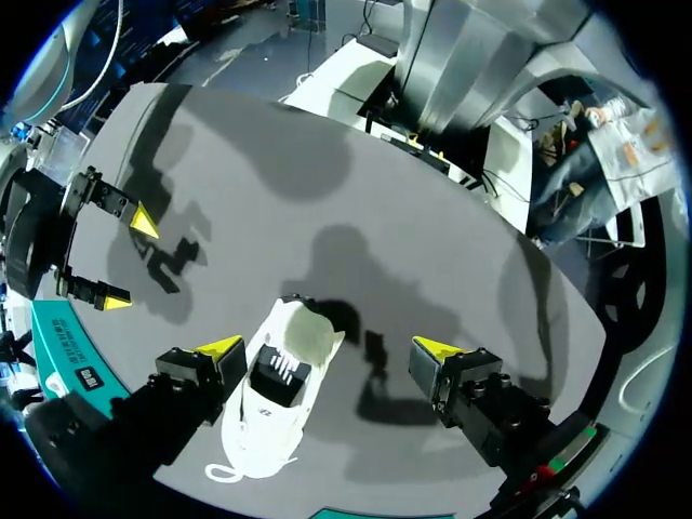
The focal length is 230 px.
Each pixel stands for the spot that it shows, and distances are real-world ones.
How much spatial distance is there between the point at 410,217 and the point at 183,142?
0.405 metres

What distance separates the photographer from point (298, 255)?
286mm

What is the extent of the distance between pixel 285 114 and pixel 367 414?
0.468 m

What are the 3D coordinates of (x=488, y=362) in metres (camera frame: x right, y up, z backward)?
(0.059, -0.041, -0.067)

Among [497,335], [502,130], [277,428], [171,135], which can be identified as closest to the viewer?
[277,428]

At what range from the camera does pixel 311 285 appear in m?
0.282

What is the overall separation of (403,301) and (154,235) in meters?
0.297

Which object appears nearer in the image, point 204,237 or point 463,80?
point 204,237

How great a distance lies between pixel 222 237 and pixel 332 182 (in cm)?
16.9

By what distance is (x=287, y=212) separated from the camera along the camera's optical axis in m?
0.292

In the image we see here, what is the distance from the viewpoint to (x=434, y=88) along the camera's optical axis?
39.9cm

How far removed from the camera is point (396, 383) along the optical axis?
0.878ft

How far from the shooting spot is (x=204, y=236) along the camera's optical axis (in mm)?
287

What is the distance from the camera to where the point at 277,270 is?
28.4 centimetres

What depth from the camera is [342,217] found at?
0.960 feet

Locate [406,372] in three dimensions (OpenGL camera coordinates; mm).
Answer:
(93, -154, -270)

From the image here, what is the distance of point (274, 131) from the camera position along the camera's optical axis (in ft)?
1.007

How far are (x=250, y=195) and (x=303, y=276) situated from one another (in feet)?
0.444

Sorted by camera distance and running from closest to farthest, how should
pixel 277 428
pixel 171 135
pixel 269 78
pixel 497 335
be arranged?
pixel 277 428 < pixel 497 335 < pixel 171 135 < pixel 269 78

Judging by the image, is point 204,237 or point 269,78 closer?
point 204,237

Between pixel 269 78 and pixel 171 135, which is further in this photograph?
pixel 269 78

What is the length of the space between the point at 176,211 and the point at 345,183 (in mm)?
264

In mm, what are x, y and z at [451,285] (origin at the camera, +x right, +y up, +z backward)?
(156, -39, -284)
